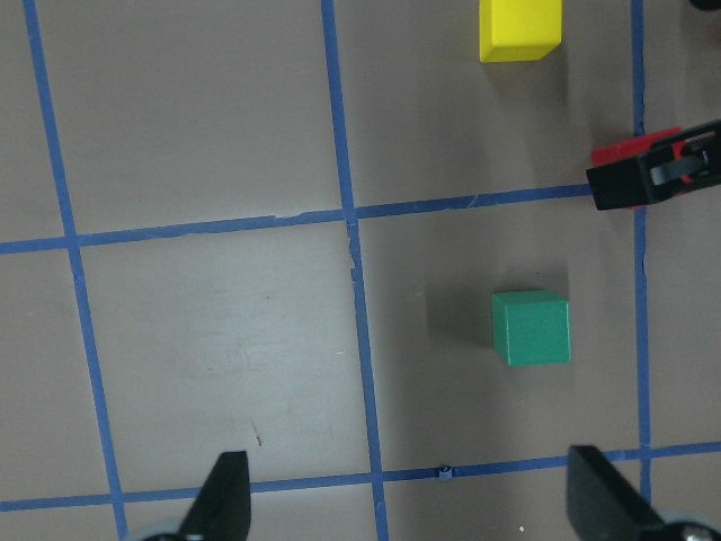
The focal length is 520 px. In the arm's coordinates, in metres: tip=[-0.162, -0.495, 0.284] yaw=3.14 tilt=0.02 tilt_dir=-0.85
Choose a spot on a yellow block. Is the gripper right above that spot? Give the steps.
Yellow block: at (519, 28)
Where the gripper would land: (384, 305)
Gap right in the image ≈ 0.099 m
Gap up in the image ≈ 0.205 m
Image right, in the arm's axes = (cos(yaw), sin(yaw)) = (cos(3.14), sin(3.14)) = (-1.000, 0.002)
Image up, in the arm's axes = (-sin(yaw), cos(yaw)) = (-0.002, -1.000)
Move = gap right * image right + gap up * image up = 0.099 * (-1.000, 0.002) + 0.205 * (-0.002, -1.000) = (-0.099, -0.205) m
Target = tip + move = (-0.162, -0.495) + (-0.099, -0.205) = (-0.261, -0.700) m
Distance to move = sqrt((-0.099)^2 + (-0.205)^2) = 0.228 m
Lined up (within 0.02 m)? 0.228 >= 0.02, so no
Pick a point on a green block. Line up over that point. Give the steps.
Green block: at (532, 324)
Where the gripper would land: (384, 305)
Gap right in the image ≈ 0.112 m
Gap up in the image ≈ -0.009 m
Image right, in the arm's axes = (cos(yaw), sin(yaw)) = (cos(3.14), sin(3.14)) = (-1.000, 0.002)
Image up, in the arm's axes = (-sin(yaw), cos(yaw)) = (-0.002, -1.000)
Move = gap right * image right + gap up * image up = 0.112 * (-1.000, 0.002) + (-0.009) * (-0.002, -1.000) = (-0.112, 0.009) m
Target = tip + move = (-0.162, -0.495) + (-0.112, 0.009) = (-0.274, -0.486) m
Distance to move = sqrt((-0.112)^2 + 0.009^2) = 0.112 m
Already lined up (within 0.02 m)? 0.112 >= 0.02, so no
